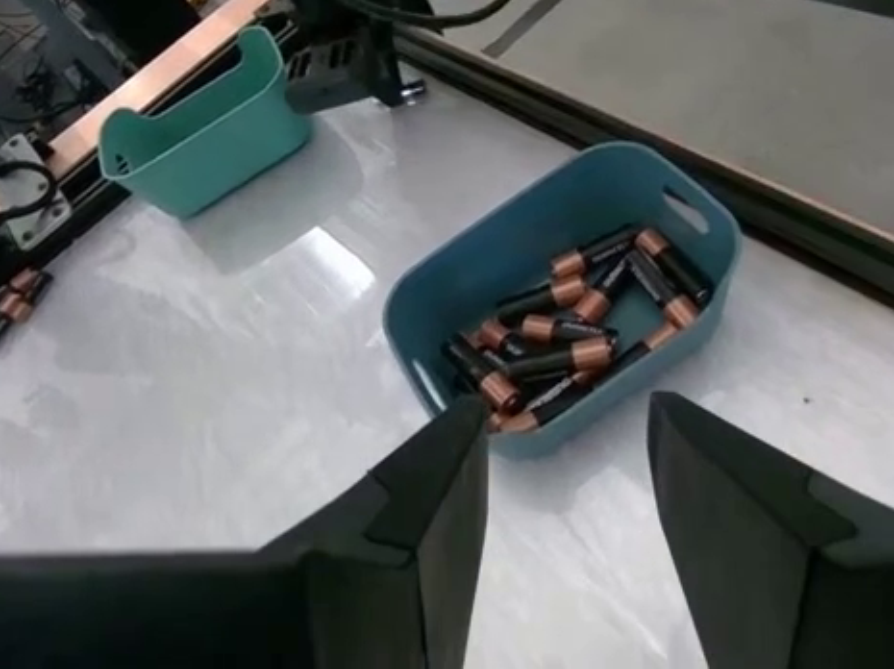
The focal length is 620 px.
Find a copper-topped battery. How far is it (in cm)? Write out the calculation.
Pixel: (610, 247)
Opposite edges: (551, 274), (635, 234)
Apparent span = √((635 - 551)² + (274 - 234)²) = 93 px
Real span ≈ 5.0 cm
Distance = focal length × real span / apparent span = 620 × 5.0 / 93 = 33.3 cm
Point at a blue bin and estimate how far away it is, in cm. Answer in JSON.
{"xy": [610, 189], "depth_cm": 32.5}
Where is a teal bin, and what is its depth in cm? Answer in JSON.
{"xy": [181, 156], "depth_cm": 44.1}
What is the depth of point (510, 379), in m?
0.304
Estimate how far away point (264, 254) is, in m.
0.445
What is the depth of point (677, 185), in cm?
29.7
